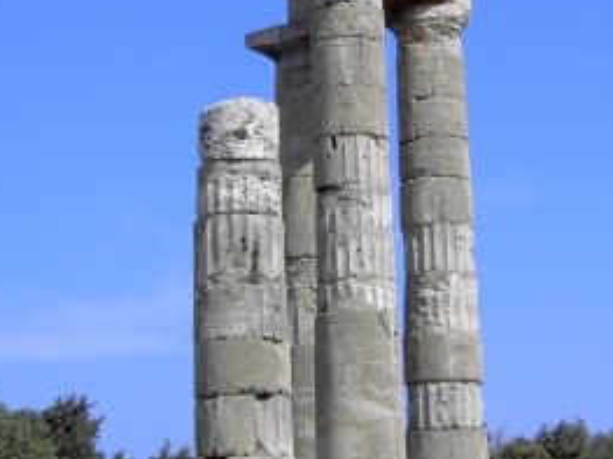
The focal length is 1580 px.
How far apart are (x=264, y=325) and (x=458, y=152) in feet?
19.3

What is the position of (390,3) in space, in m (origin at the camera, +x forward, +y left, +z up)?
(21.98, -1.17, 3.17)

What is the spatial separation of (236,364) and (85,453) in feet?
118

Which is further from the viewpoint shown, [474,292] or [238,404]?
[474,292]

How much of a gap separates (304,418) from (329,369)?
196 cm

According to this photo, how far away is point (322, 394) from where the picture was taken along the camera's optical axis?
779 inches

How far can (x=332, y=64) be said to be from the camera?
65.8 ft

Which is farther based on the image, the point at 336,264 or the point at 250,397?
the point at 336,264

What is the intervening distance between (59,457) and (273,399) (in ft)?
112

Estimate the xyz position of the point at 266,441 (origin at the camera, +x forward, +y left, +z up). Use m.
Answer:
(16.71, 0.42, -2.23)

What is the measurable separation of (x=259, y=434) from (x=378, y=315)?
140 inches

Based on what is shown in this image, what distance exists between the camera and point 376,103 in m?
20.1

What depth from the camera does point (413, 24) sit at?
21966 millimetres

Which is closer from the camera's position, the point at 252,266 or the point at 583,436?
the point at 252,266

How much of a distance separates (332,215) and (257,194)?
3097mm

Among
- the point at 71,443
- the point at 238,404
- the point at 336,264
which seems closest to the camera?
the point at 238,404

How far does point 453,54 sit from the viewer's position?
2206 cm

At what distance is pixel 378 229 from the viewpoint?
20.0 meters

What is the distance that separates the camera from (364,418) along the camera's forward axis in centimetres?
1942

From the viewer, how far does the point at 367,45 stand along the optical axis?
2012 cm

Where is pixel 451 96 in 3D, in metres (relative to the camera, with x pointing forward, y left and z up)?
(21.83, -2.01, 1.85)

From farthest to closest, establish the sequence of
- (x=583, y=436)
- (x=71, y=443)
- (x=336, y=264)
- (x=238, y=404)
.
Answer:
(x=583, y=436) > (x=71, y=443) > (x=336, y=264) > (x=238, y=404)

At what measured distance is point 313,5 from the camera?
20609 millimetres
